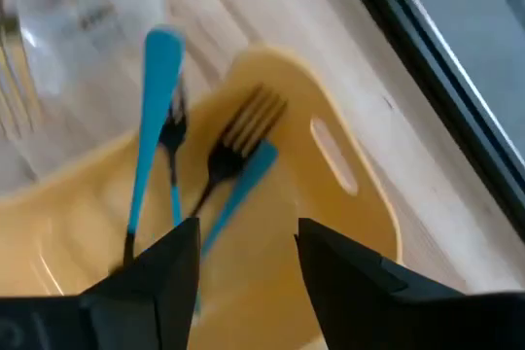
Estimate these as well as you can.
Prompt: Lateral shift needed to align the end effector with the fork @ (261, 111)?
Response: 0.012 metres to the right

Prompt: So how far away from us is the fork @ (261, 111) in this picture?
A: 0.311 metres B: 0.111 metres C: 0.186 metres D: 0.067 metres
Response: C

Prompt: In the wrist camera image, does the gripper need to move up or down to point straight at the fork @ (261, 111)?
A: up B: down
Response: A

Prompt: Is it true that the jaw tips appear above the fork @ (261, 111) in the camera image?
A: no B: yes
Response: A

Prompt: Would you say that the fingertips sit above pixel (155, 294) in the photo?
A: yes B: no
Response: A

